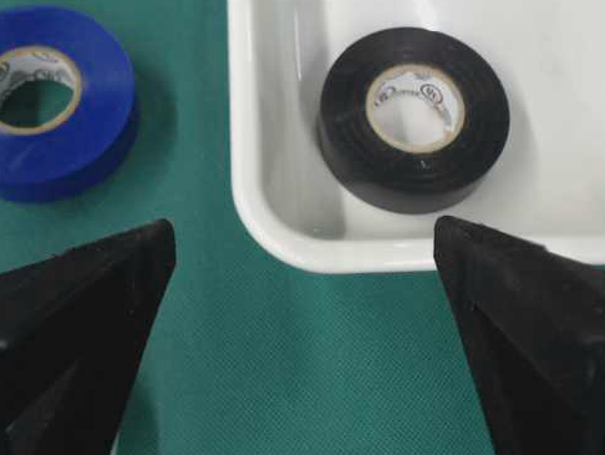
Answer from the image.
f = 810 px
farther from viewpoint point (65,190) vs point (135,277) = point (65,190)
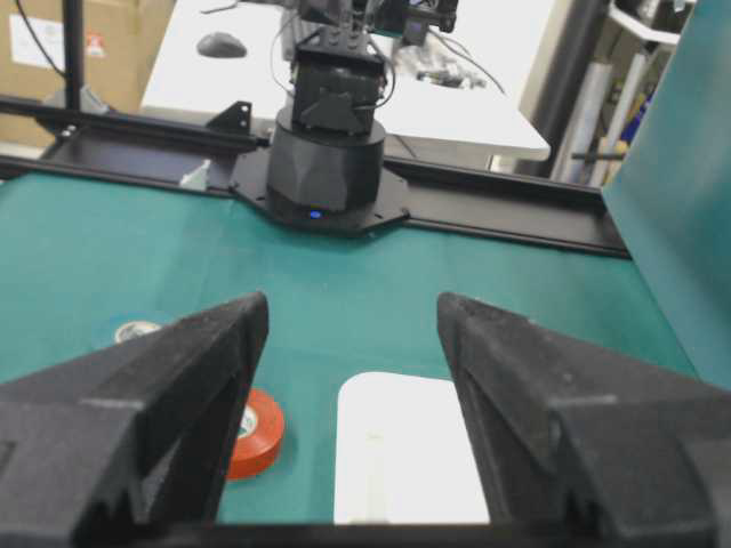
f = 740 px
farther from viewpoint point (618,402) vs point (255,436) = point (255,436)
